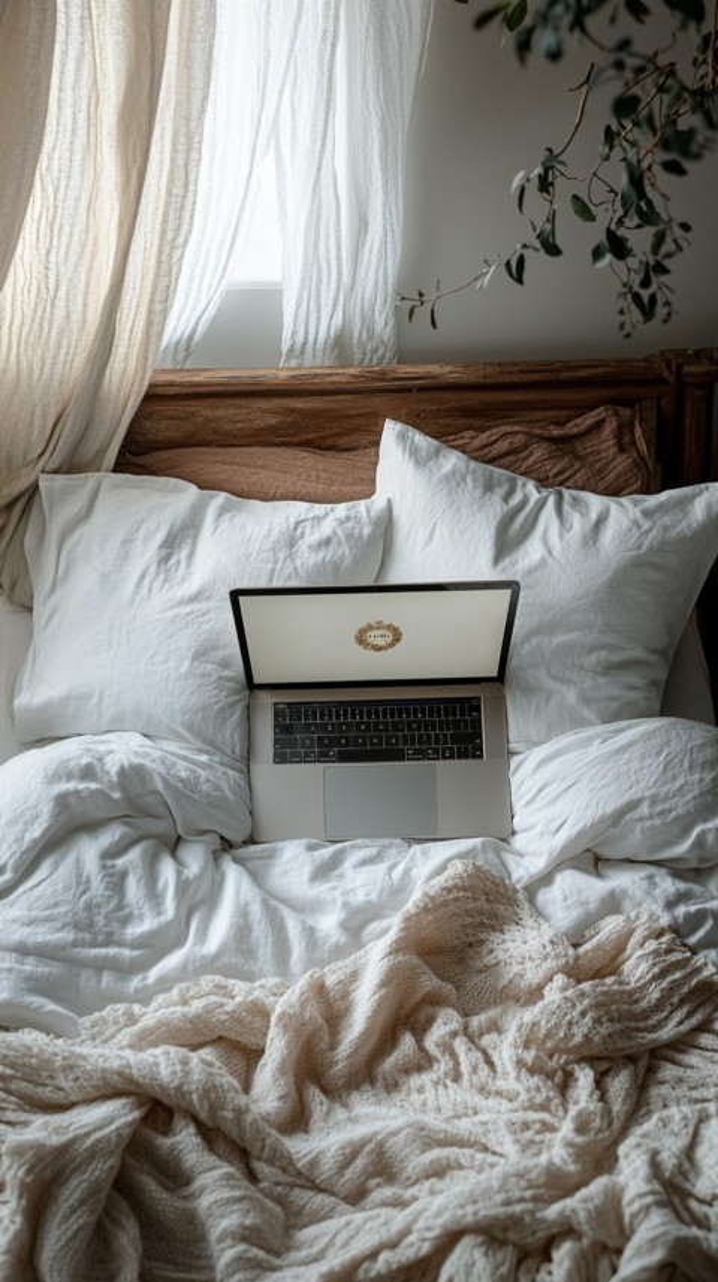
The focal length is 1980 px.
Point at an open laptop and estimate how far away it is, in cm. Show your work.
Location: (377, 708)
Endpoints: (252, 696), (503, 723)
Span in the image = sqrt((503 - 252)**2 + (723 - 696)**2) = 252 px
True span ~ 33.1 cm
Depth = focal length * true span / span in the image = 1980 * 33.1 / 252 = 260.1 cm
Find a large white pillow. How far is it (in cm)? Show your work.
Location: (165, 602)
Endpoints: (18, 682), (383, 500)
Span in the image = sqrt((383 - 18)**2 + (682 - 500)**2) = 408 px
True span ~ 55.6 cm
Depth = focal length * true span / span in the image = 1980 * 55.6 / 408 = 269.8 cm
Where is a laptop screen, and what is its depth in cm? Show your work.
Location: (374, 633)
Endpoints: (240, 639), (509, 630)
Span in the image = sqrt((509 - 240)**2 + (639 - 630)**2) = 269 px
True span ~ 35.2 cm
Depth = focal length * true span / span in the image = 1980 * 35.2 / 269 = 259.1 cm
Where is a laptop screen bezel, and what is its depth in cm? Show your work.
Location: (376, 588)
Endpoints: (238, 639), (513, 624)
Span in the image = sqrt((513 - 238)**2 + (639 - 624)**2) = 275 px
True span ~ 35.4 cm
Depth = focal length * true span / span in the image = 1980 * 35.4 / 275 = 254.9 cm
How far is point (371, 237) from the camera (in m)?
2.957
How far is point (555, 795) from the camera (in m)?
2.482
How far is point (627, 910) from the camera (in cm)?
234.3
